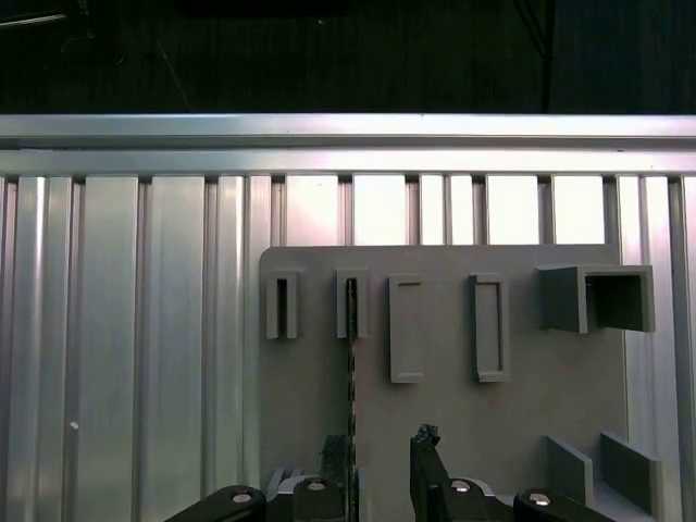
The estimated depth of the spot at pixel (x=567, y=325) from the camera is 22.1 centimeters.
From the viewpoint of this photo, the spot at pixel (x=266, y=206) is 25.5 centimeters away.
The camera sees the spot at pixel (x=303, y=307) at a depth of 24.4 centimeters.
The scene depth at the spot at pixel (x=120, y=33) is 106.6 centimeters.
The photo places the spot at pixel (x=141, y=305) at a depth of 25.0 centimeters.
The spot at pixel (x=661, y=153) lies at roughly 26.0 centimeters from the camera.
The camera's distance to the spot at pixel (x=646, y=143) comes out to 26.1 centimeters.
